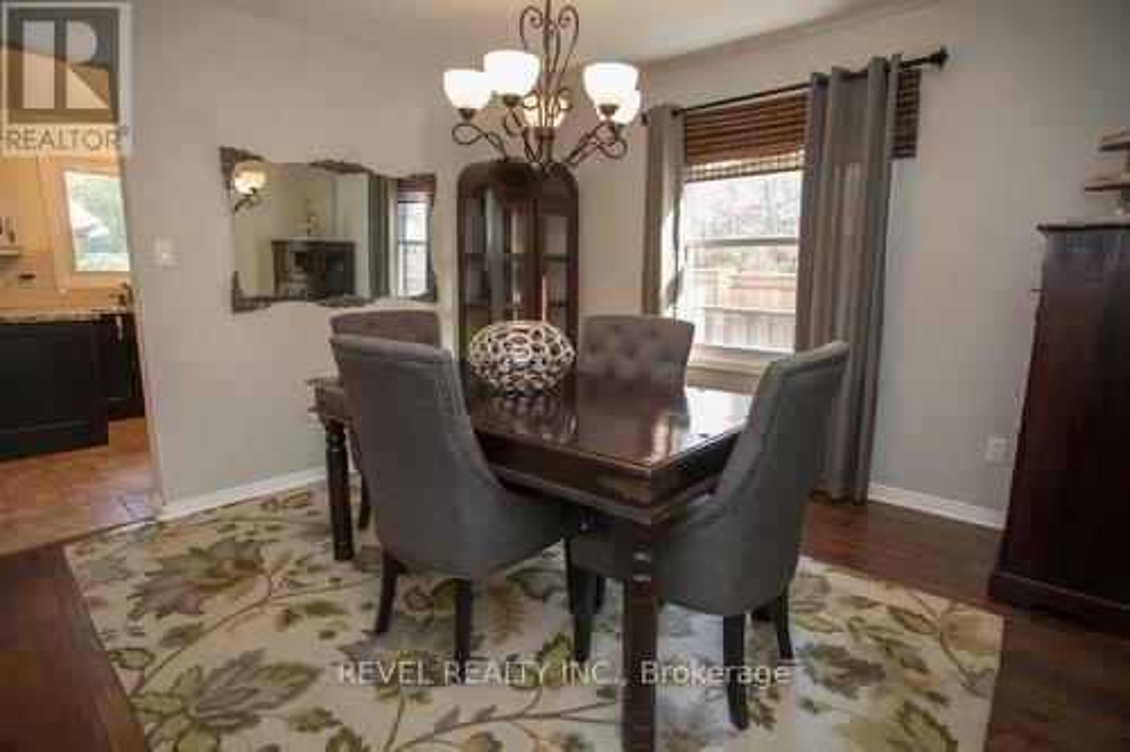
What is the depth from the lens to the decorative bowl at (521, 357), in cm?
196.8
